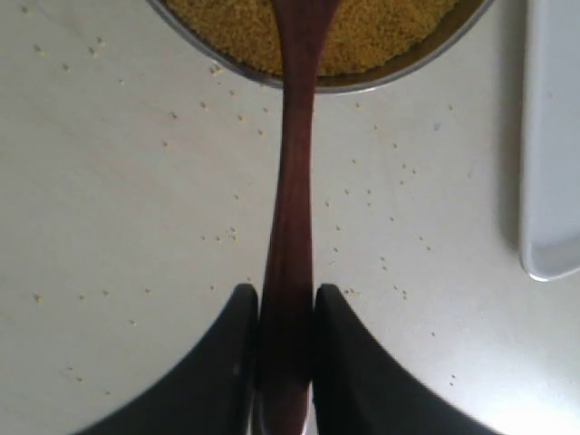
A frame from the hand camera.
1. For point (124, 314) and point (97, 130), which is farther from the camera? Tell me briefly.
Point (124, 314) sits farther back.
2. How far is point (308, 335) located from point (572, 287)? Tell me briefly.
It comes to 30 cm.
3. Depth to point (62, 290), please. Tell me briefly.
21 cm, roughly.
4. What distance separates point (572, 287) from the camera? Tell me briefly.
Looks like 32 cm.
